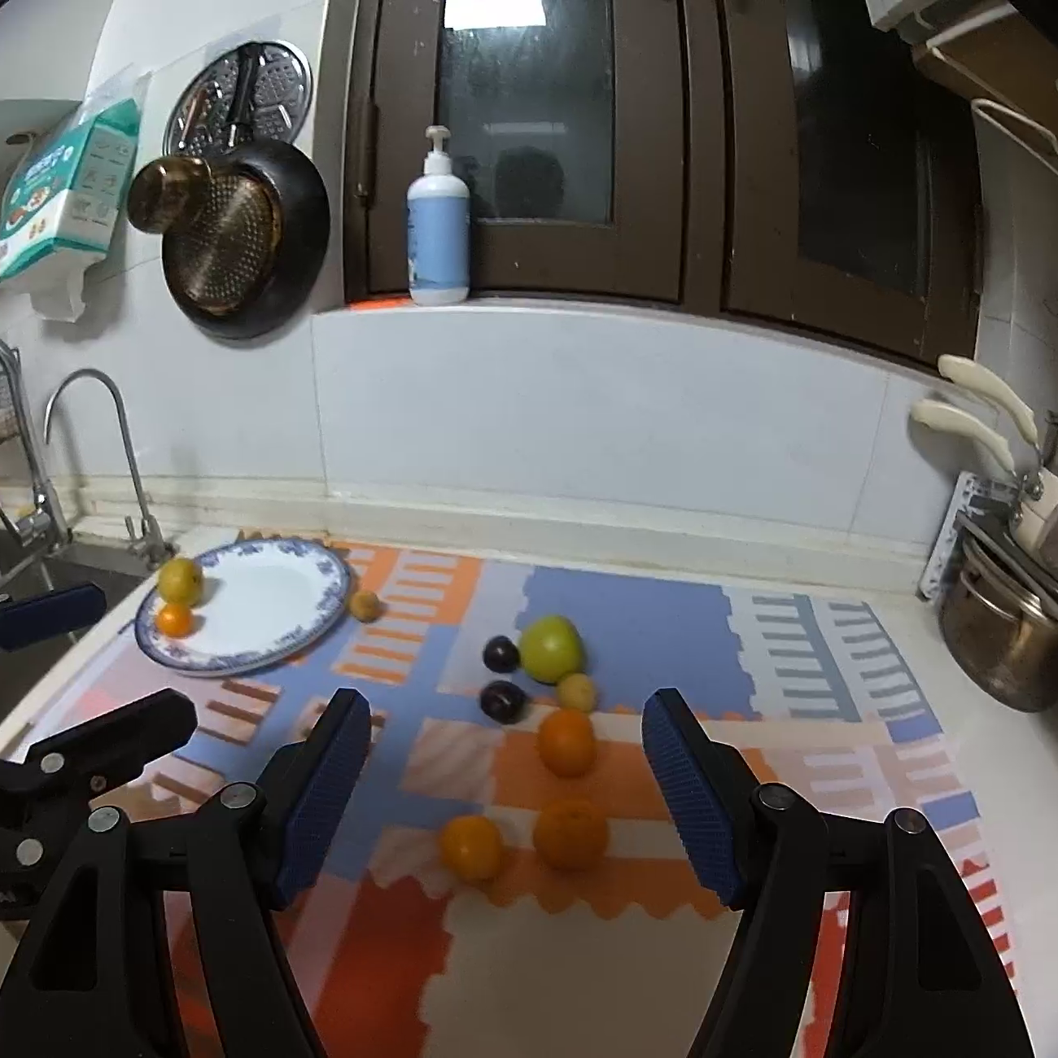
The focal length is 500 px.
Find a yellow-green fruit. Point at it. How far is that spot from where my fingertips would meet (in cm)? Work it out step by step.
Where the fingertips would meet: pixel (511, 698), depth ~ 12.9 cm
Yellow-green fruit: pixel (550, 648), depth ~ 33.9 cm
Forward = object depth - fingertip depth = 33.9 - 12.9 = 21.0 cm
Right of the fingertips ~ 2.9 cm
Down from the fingertips ~ 2.3 cm
Straight-line distance = sqrt(forward**2 + right**2 + down**2) = sqrt(21.0**2 + 2.9**2 + 2.3**2) = 21.3 cm
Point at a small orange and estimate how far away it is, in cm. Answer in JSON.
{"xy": [469, 842], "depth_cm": 22.3}
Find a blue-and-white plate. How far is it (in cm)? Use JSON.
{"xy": [275, 596], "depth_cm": 43.9}
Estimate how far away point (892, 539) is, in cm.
45.3
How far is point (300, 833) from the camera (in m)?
0.072
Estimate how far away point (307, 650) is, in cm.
38.1
